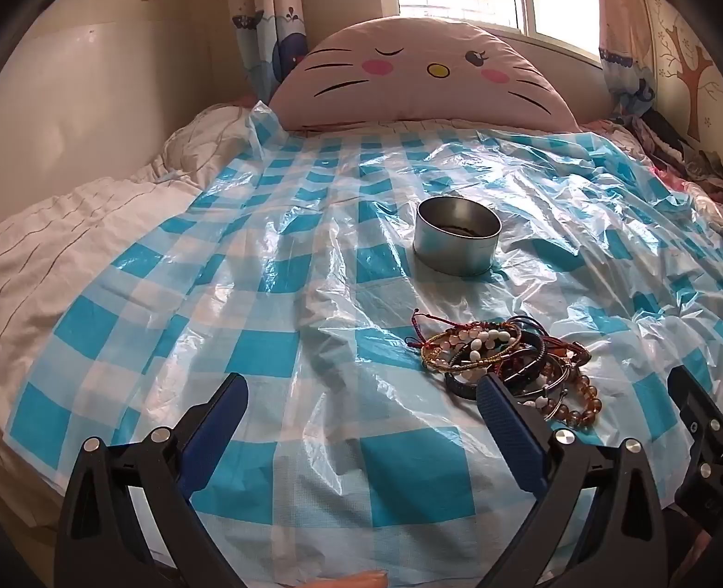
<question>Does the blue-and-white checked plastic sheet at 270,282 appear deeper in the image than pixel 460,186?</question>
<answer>no</answer>
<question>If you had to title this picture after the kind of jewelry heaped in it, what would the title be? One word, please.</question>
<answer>Bracelets</answer>
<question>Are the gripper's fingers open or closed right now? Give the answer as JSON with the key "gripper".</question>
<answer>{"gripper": "open"}</answer>
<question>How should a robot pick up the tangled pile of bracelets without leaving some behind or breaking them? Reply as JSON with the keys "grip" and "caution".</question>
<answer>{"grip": "close gently around one bracelet at a time and lift slowly", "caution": "they are tangled, so avoid tugging hard on the beads or cords"}</answer>
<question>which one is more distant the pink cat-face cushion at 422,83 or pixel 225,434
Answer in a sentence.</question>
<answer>The pink cat-face cushion at 422,83 lies farther out.</answer>
